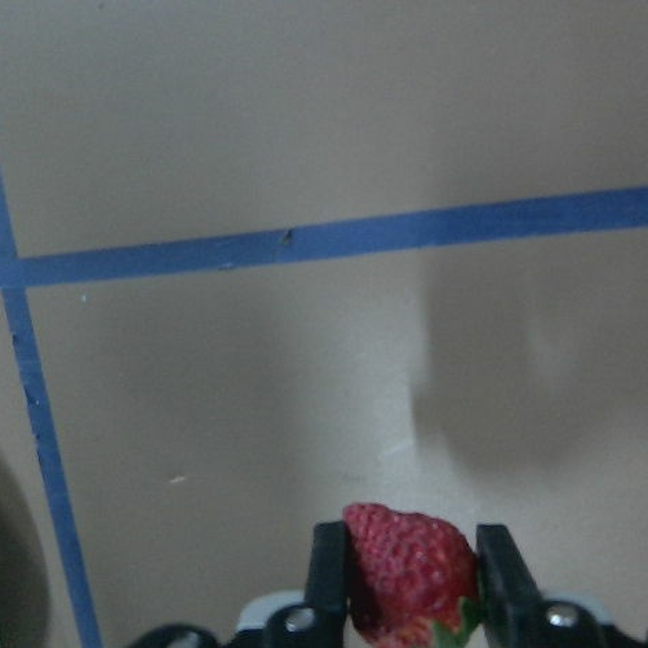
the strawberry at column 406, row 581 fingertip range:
2.6 centimetres
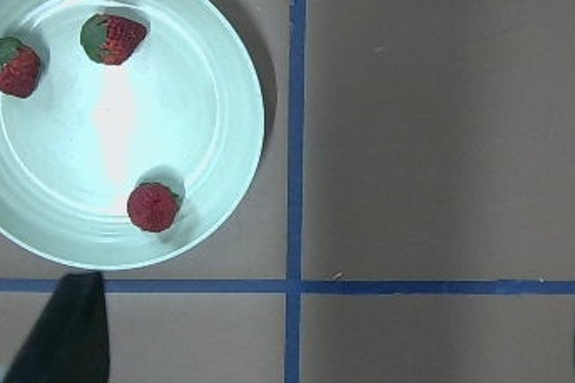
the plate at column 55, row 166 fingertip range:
37.2 centimetres
